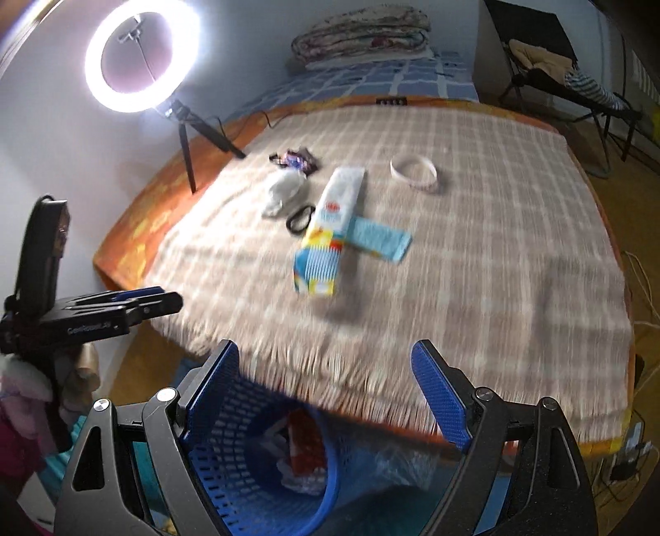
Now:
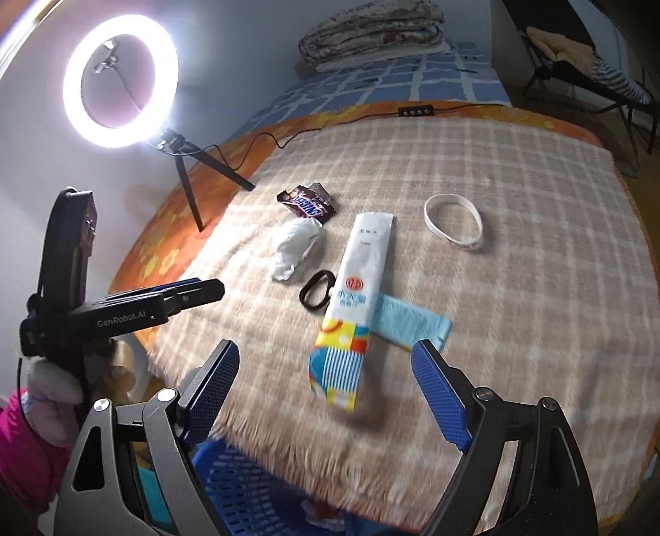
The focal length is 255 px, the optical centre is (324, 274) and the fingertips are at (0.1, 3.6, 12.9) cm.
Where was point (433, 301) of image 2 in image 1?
[396, 221]
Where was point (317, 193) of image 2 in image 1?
[303, 155]
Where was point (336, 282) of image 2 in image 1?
[317, 207]
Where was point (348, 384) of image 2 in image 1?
[327, 273]
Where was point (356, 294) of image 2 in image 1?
[334, 213]
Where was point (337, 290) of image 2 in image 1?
[318, 210]
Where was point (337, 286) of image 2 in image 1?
[318, 208]
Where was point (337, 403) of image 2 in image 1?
[318, 292]
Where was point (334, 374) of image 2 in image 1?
[316, 266]
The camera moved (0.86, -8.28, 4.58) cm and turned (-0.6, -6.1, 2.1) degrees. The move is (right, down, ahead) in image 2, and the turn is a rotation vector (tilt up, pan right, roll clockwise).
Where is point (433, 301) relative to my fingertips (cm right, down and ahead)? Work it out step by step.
Same point in image 1: (396, 221)
Lens distortion: small
Without the rotation = (396, 221) rotated by (0.6, 6.1, -2.1) degrees = (424, 213)
Parallax in y = 213 - 301 = -88 px
Pixels from centre = 213 - 274 = -61 px
Depth = (focal length × move down - pixels from centre × move ahead) / parallax = (255 × (-8.28) - (-61) × 4.58) / (-88) = (-2111.4 - (-279.38)) / (-88) = -1832.02 / (-88) = 20.8 cm
Right of the camera ≈ 9.5 cm
Down from the camera ≈ 2.4 cm
Offset = (right, down, depth) - fingertips = (9.5, 2.4, 20.8) - (0.1, 3.6, 12.9) = (9.4, -1.2, 7.9) cm
Would the fingertips close on that exact spot? no
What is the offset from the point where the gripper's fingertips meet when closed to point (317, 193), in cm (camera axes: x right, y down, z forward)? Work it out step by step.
Same point in image 1: (303, 155)
Lens distortion: too large to triangulate
Estimated depth ≈ 30.6 cm
Right of the camera ≈ -0.9 cm
Down from the camera ≈ -10.0 cm
Offset = (right, down, depth) - fingertips = (-0.9, -10.0, 30.6) - (0.1, 3.6, 12.9) = (-1.0, -13.6, 17.7) cm
Would the fingertips close on that exact spot? no
